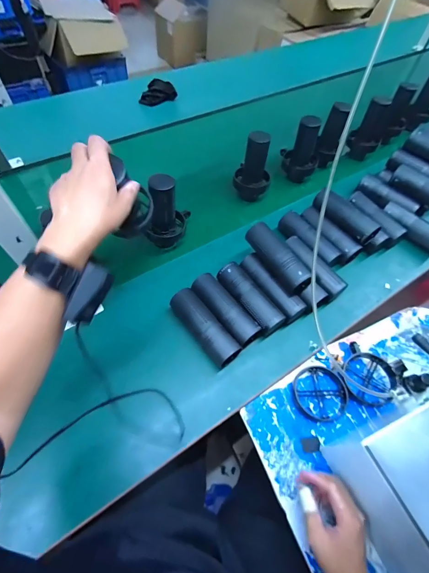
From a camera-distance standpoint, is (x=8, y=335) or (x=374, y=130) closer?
(x=8, y=335)

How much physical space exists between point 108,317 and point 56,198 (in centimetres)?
26.5

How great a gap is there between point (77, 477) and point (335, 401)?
472 millimetres

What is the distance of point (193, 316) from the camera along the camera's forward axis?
538 millimetres

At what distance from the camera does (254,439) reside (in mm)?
486

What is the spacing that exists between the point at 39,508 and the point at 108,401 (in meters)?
0.17

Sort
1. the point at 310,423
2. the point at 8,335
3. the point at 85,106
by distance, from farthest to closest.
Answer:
the point at 85,106, the point at 310,423, the point at 8,335

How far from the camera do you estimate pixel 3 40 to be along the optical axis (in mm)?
1810

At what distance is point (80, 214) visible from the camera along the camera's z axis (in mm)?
326

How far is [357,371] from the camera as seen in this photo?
1.867ft

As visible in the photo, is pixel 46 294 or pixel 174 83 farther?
pixel 174 83

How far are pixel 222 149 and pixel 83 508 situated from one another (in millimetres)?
978

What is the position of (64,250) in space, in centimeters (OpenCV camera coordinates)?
(-17.0, -4.0, 32.0)

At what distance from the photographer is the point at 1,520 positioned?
395 millimetres

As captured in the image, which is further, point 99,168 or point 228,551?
point 228,551

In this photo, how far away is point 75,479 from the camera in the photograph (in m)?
0.46

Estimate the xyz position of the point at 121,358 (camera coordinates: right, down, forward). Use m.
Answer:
(-0.178, 0.139, 0.537)

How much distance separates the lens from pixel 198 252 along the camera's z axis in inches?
27.08

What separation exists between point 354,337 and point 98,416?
53.7 cm

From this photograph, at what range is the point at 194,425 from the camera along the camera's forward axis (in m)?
0.49

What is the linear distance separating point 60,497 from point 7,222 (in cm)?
42.6

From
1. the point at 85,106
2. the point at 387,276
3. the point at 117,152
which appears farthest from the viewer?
the point at 85,106

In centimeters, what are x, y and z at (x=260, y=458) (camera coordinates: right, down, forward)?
(7.8, 29.3, 47.4)
